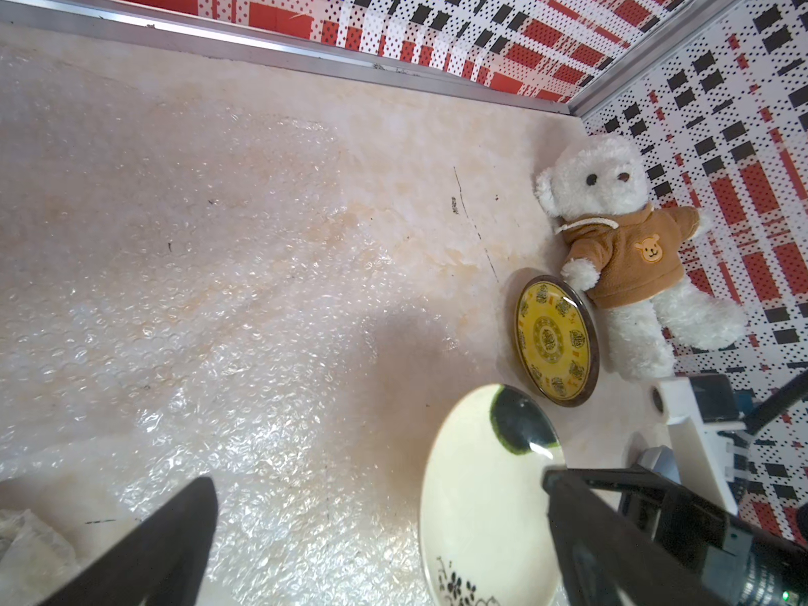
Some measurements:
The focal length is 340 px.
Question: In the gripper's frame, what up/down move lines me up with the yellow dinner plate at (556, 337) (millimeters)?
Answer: 148 millimeters down

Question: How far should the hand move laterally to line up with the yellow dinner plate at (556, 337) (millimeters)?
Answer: 222 millimeters to the right

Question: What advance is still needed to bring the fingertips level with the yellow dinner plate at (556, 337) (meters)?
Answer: approximately 0.308 meters

